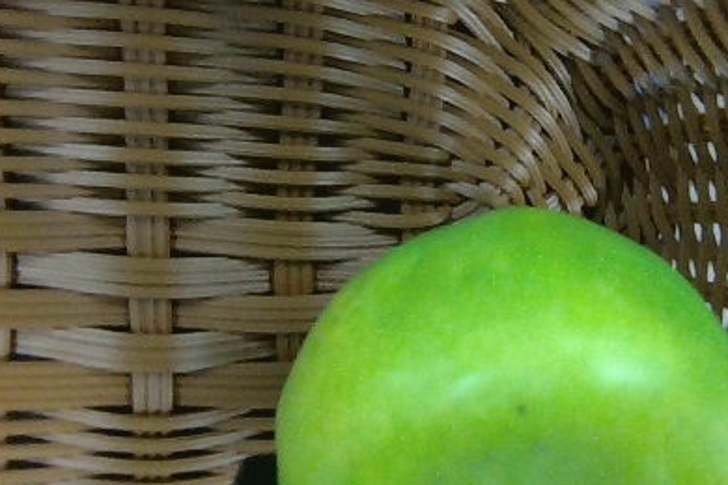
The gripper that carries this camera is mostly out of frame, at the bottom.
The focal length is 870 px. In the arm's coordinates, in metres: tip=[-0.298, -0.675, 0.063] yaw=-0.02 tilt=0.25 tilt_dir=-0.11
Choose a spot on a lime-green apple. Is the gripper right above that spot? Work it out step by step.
Lime-green apple: at (523, 428)
Going straight down, the gripper lands at: (519, 480)
Gap right in the image: about -0.013 m
Gap up in the image: about 0.028 m
Image right, in the arm's axes = (cos(yaw), sin(yaw)) = (cos(-0.02), sin(-0.02)) = (1.000, -0.020)
Image up, in the arm's axes = (-sin(yaw), cos(yaw)) = (0.020, 1.000)
Move = gap right * image right + gap up * image up = -0.013 * (1.000, -0.020) + 0.028 * (0.020, 1.000) = (-0.012, 0.028) m
New position = tip + move = (-0.298, -0.675) + (-0.012, 0.028) = (-0.310, -0.647) m
Length of the move = sqrt((-0.012)^2 + 0.028^2) = 0.030 m
Lined up (within 0.02 m)? 0.030 >= 0.02, so no
